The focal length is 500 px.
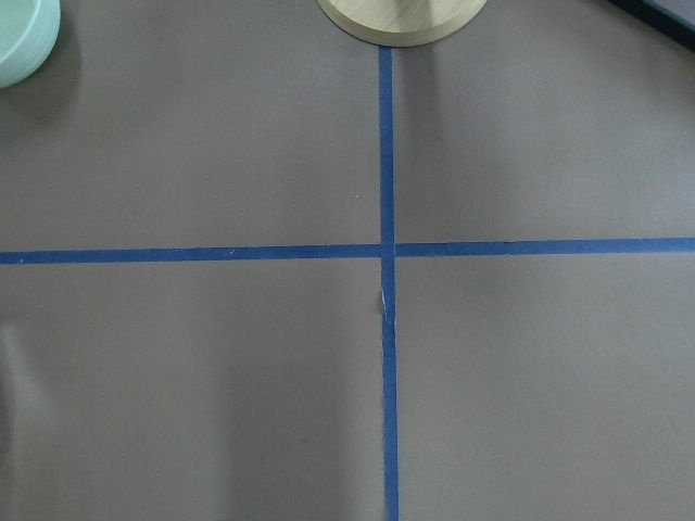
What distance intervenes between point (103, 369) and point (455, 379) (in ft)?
0.863

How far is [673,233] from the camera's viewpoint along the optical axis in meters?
0.357

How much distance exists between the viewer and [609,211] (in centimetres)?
36.1

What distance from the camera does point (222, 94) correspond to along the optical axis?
0.392 meters

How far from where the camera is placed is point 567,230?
0.362 metres

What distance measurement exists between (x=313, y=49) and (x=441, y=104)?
108 millimetres

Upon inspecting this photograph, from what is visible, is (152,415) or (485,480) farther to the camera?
(152,415)

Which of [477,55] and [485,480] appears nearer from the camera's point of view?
[485,480]

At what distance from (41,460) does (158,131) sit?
0.266m

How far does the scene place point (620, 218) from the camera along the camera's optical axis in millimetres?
360

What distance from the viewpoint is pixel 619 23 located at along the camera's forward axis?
0.372 metres

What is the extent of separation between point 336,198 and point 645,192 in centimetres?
22.4

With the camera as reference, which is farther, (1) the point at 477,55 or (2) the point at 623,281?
(1) the point at 477,55

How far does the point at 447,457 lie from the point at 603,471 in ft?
0.349

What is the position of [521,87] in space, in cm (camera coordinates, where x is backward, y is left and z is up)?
(-37.4, -12.9, 12.8)

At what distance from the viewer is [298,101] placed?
387 millimetres

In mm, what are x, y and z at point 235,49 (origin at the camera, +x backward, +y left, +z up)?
(-395, 89, 165)

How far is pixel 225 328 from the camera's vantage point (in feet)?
1.234

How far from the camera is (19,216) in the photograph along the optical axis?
0.397 metres

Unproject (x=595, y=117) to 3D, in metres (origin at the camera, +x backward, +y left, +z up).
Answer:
(-0.368, -0.181, 0.104)

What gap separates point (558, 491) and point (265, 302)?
24.6 cm
